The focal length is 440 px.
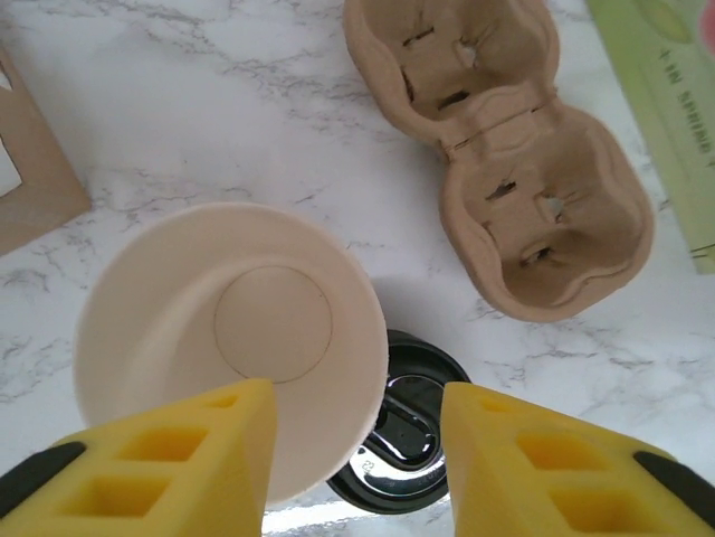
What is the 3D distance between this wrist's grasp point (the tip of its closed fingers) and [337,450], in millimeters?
41

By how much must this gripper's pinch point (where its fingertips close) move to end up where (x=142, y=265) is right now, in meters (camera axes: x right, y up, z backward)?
(-0.066, 0.030, -0.038)

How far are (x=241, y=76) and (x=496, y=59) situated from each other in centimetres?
15.6

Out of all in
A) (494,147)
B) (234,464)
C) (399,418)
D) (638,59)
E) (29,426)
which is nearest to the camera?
(234,464)

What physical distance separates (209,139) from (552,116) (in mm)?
200

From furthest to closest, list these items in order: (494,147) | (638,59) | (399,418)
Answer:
(638,59), (494,147), (399,418)

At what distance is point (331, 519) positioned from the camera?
0.262 m

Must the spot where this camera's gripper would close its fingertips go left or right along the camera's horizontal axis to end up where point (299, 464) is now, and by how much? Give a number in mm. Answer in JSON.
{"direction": "left", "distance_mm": 18}

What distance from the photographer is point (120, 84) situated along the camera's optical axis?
265 millimetres

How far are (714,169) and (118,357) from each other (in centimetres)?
31.6

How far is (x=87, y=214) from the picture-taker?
259mm

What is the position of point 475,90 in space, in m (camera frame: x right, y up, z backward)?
(0.074, 0.109, -0.269)

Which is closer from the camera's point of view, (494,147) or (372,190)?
(494,147)

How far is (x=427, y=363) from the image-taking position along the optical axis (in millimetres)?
215

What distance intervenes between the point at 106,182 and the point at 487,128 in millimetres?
223

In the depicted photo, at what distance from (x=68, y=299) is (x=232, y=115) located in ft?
0.482

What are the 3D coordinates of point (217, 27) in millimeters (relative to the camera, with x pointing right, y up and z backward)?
(-87, 150, -272)

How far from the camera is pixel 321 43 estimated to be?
0.277 metres

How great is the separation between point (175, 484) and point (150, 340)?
0.106 metres

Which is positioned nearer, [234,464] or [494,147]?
[234,464]

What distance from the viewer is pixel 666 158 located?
0.278m

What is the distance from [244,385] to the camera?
0.085 meters

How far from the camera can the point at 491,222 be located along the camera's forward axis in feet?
0.876

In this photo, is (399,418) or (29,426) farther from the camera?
(29,426)

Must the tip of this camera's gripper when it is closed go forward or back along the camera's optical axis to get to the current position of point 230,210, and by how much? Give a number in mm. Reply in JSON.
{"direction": "forward", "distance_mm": 38}

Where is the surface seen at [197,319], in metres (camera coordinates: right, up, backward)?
(-0.064, -0.021, -0.175)

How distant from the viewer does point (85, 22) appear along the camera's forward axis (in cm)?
26.5
